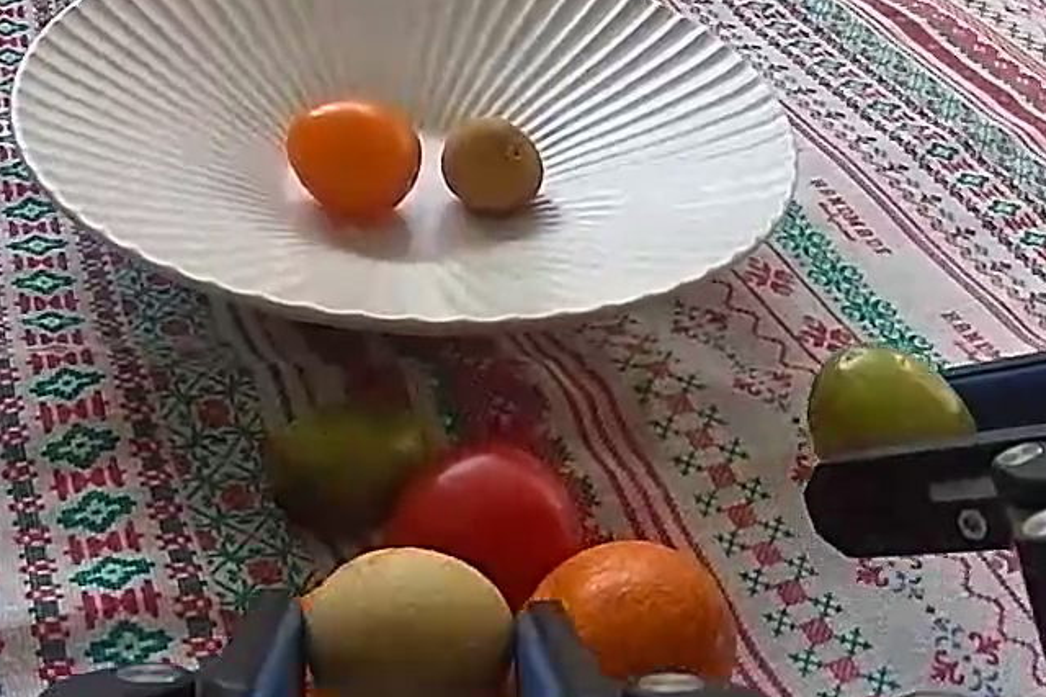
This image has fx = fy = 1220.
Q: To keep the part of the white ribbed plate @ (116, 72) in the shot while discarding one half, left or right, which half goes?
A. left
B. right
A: B
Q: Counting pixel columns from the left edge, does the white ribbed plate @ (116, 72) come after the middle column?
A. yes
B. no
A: B
